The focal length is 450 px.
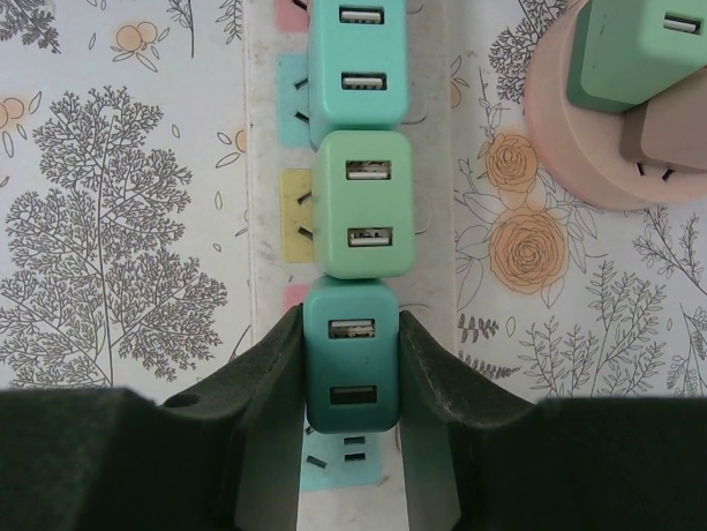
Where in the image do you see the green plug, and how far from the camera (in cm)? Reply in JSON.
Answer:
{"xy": [365, 206], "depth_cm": 12.1}

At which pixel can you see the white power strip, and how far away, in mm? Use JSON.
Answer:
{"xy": [262, 159], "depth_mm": 163}

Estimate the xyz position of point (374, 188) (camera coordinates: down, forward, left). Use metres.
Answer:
(-0.021, 0.121, -0.006)

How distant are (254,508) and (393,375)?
0.194 ft

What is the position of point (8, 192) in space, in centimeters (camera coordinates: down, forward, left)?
(-2.9, 17.9, 13.6)

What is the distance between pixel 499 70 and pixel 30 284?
220mm

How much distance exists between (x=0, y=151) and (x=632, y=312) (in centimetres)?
28.6

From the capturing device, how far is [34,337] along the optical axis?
181 mm

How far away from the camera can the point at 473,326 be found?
0.207 meters

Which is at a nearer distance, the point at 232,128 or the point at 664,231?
the point at 232,128

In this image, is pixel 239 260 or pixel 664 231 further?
pixel 664 231

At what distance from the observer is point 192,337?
7.46 inches

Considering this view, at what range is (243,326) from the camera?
7.57 inches

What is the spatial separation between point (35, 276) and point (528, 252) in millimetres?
211

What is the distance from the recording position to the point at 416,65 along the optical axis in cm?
17.0

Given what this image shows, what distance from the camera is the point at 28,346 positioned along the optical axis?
0.181 m

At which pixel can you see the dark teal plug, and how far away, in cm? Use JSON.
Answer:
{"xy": [351, 393], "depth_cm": 12.1}

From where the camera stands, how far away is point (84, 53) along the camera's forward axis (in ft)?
0.596

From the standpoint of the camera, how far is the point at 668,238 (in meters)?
0.220

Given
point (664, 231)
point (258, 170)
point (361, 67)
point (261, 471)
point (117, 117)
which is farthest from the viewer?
point (664, 231)
